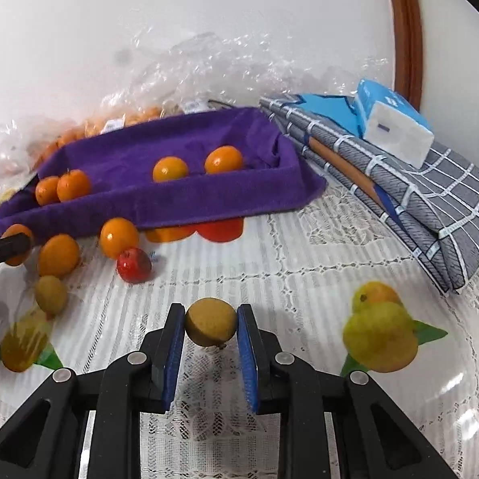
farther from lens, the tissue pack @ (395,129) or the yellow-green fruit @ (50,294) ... tissue pack
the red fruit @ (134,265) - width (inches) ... 1.0
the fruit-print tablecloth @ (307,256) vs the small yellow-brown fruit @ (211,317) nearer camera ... small yellow-brown fruit
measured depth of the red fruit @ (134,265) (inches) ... 6.4
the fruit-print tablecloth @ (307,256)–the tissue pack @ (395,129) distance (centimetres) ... 20.1
